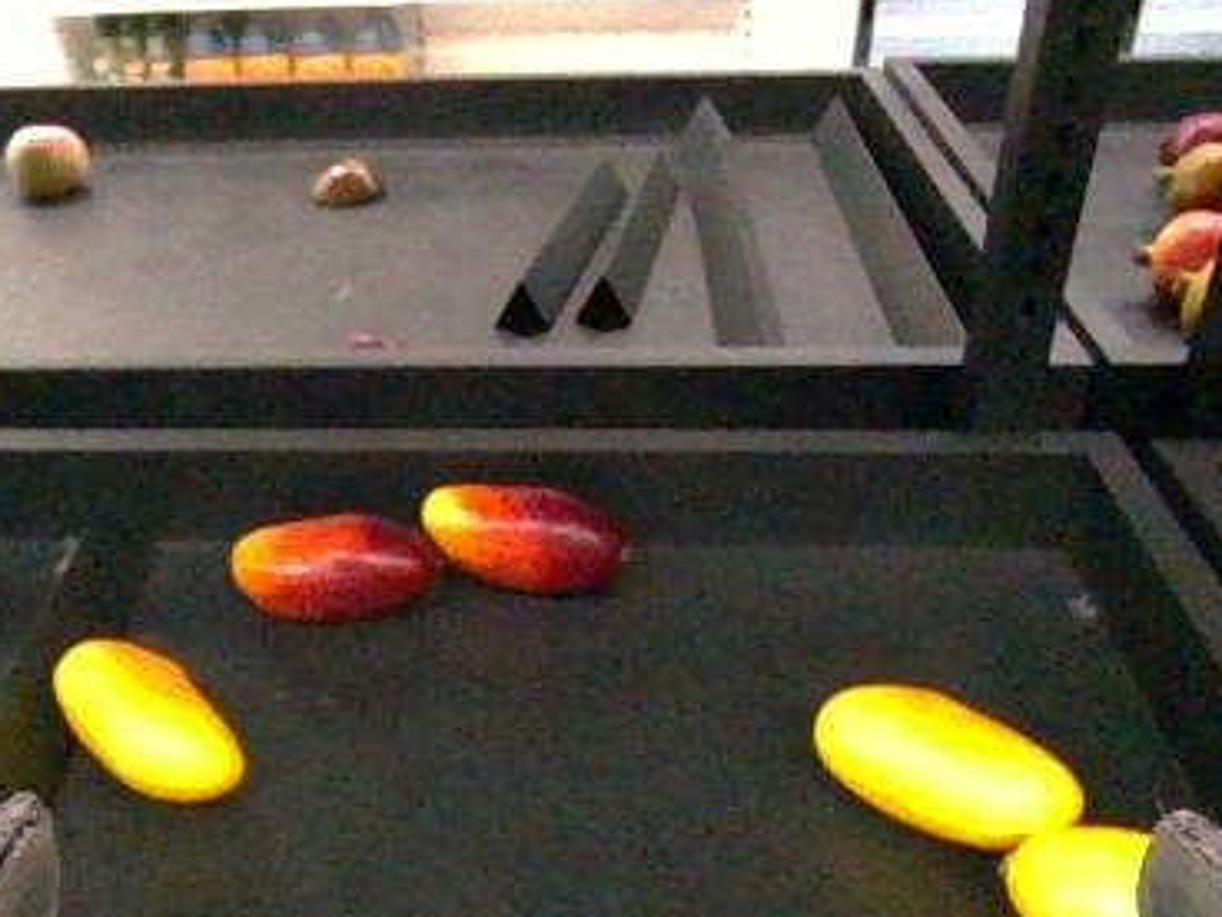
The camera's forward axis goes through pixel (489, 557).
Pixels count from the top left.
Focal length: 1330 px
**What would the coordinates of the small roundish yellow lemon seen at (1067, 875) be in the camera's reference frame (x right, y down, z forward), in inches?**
(9.6, 5.3, 21.9)

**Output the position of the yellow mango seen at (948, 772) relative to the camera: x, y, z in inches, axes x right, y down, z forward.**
(8.3, 3.9, 23.8)

